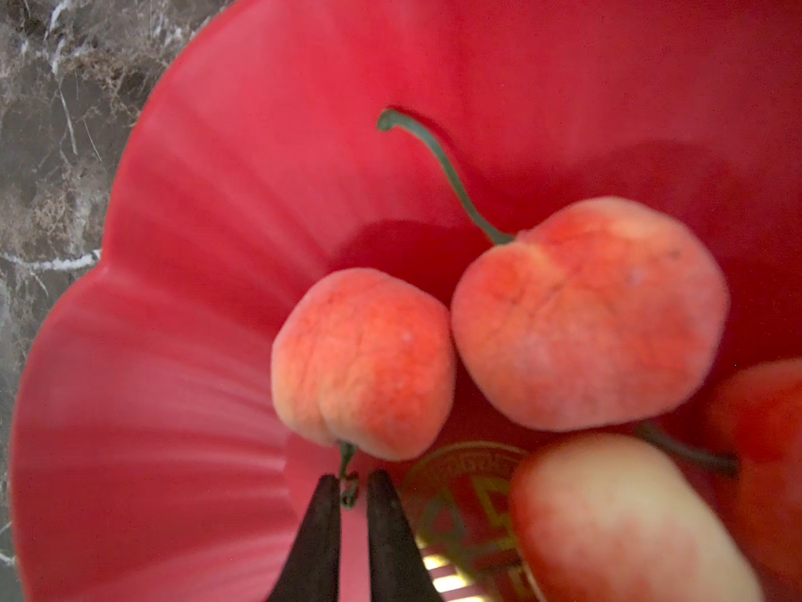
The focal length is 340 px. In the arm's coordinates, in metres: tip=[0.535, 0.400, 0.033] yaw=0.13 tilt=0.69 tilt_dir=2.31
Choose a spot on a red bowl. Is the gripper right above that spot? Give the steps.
Red bowl: pixel (670, 105)
Spot straight below the gripper: (367, 480)
Gap right in the image: about 0.067 m
Gap up in the image: about 0.077 m
Image right, in the arm's axes = (cos(yaw), sin(yaw)) = (cos(0.13), sin(0.13)) = (0.992, 0.130)
Image up, in the arm's axes = (-sin(yaw), cos(yaw)) = (-0.130, 0.992)
Move = gap right * image right + gap up * image up = 0.067 * (0.992, 0.130) + 0.077 * (-0.130, 0.992) = (0.056, 0.085) m
Target = tip + move = (0.535, 0.400) + (0.056, 0.085) = (0.591, 0.485) m
Length of the move = sqrt(0.056^2 + 0.085^2) = 0.102 m
Lined up (within 0.02 m)? 0.102 >= 0.02, so no
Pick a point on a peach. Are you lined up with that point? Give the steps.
Peach: pixel (363, 354)
Spot straight below the gripper: (367, 480)
Gap right in the image: about 0.016 m
Gap up in the image: about 0.038 m
Image right, in the arm's axes = (cos(yaw), sin(yaw)) = (cos(0.13), sin(0.13)) = (0.992, 0.130)
Image up, in the arm's axes = (-sin(yaw), cos(yaw)) = (-0.130, 0.992)
Move = gap right * image right + gap up * image up = 0.016 * (0.992, 0.130) + 0.038 * (-0.130, 0.992) = (0.011, 0.040) m
Target = tip + move = (0.535, 0.400) + (0.011, 0.040) = (0.546, 0.440) m
Length of the move = sqrt(0.011^2 + 0.040^2) = 0.041 m
Lined up (within 0.02 m)? 0.041 >= 0.02, so no
